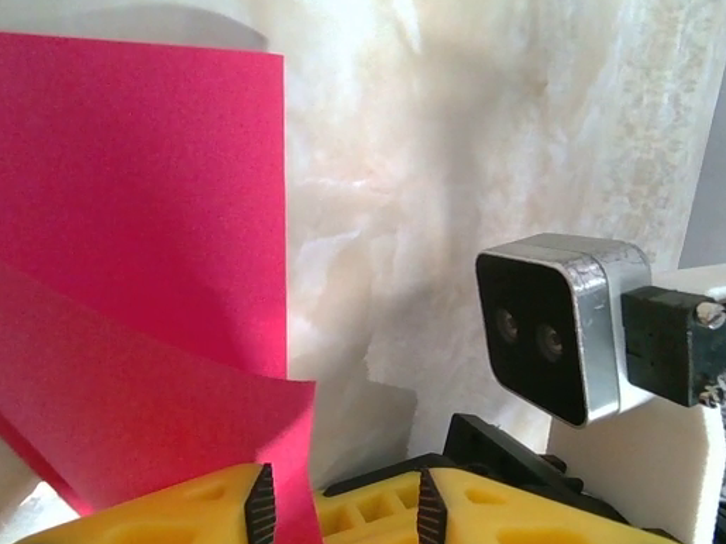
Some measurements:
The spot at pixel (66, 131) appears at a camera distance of 8 centimetres.
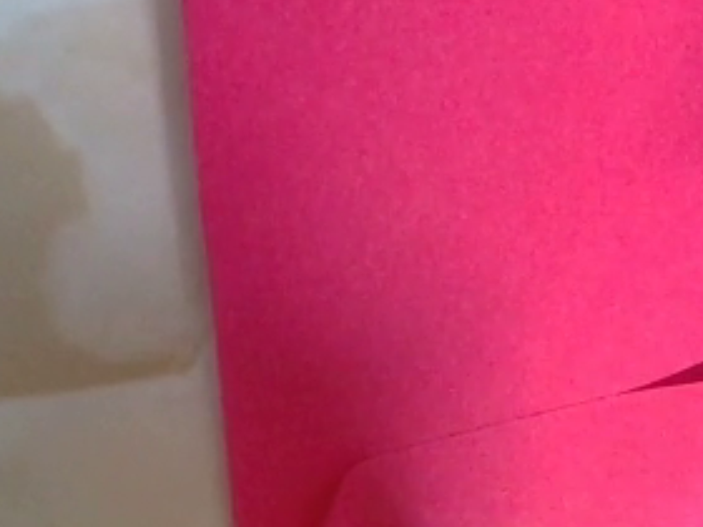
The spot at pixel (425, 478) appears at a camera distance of 9 centimetres.
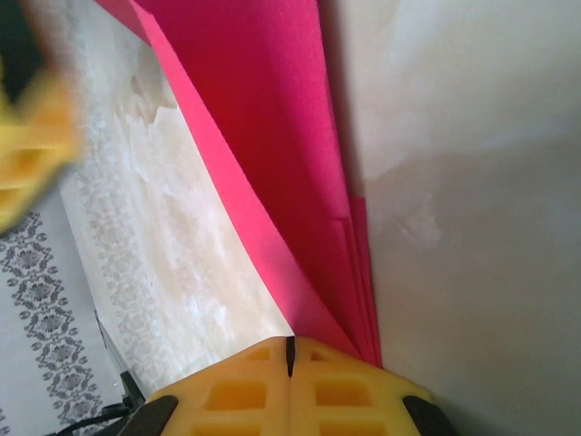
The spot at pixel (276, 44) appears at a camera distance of 6 centimetres.
